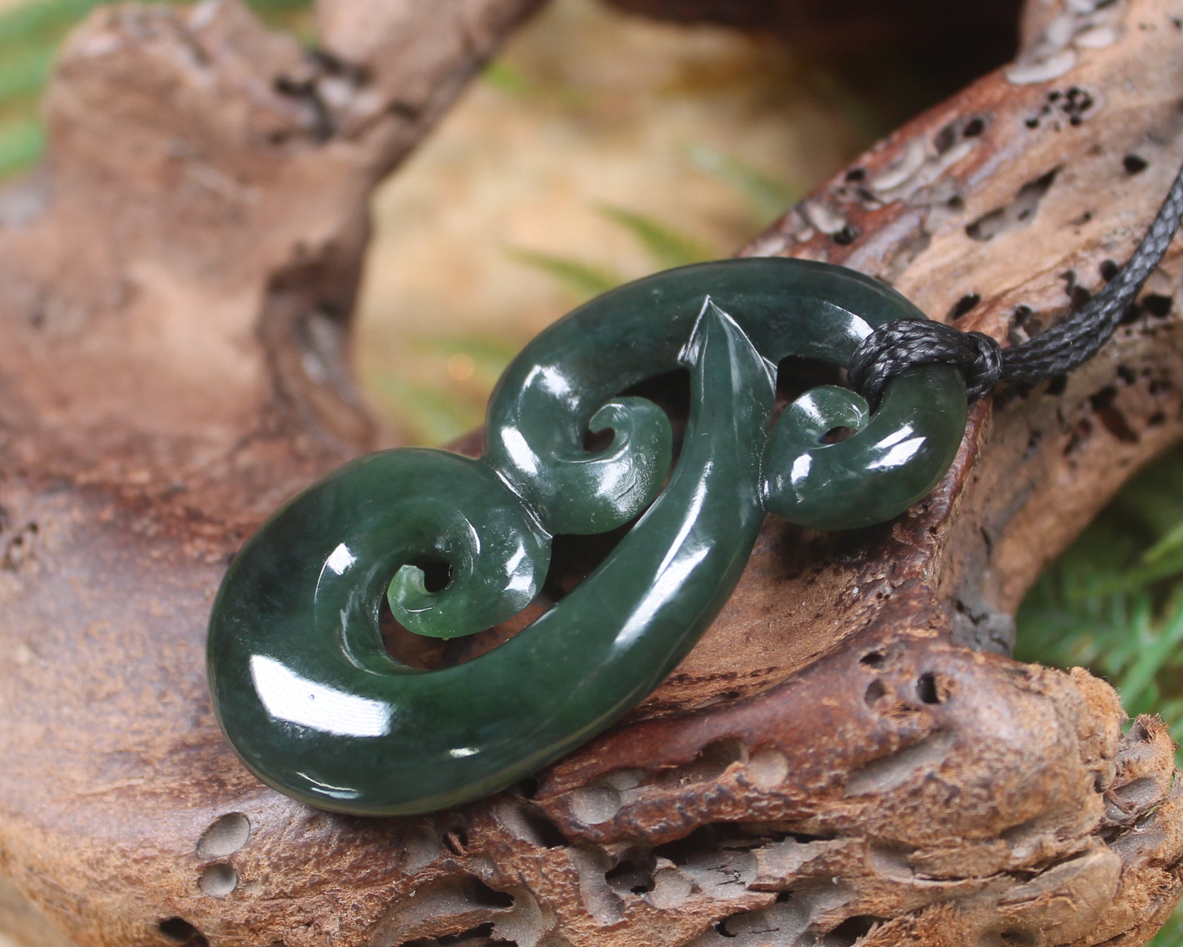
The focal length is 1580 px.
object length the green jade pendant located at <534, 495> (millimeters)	50
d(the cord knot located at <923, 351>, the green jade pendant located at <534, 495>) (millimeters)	26
